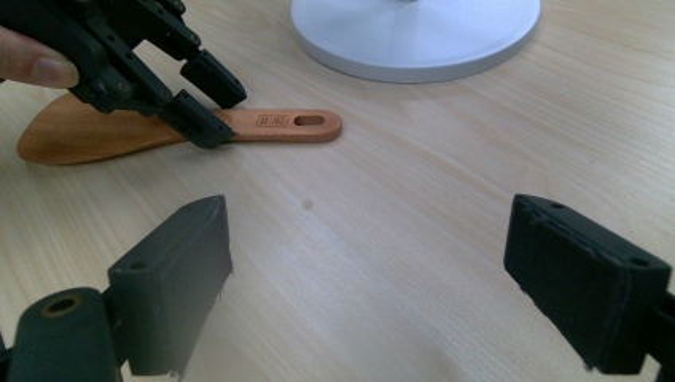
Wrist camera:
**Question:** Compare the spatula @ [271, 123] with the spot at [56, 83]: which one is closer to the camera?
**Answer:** The spot at [56, 83] is closer to the camera.

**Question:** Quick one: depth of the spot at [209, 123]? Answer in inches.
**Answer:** Depth: 8.0 inches.

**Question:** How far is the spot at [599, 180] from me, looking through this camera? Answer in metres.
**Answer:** Close to 0.188 metres.

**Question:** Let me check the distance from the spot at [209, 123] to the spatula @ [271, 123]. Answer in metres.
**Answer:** Around 0.039 metres.

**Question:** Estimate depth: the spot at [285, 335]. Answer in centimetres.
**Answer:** The spot at [285, 335] sits about 15.5 centimetres away.

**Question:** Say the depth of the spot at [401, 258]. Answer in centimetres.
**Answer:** About 17.1 centimetres.

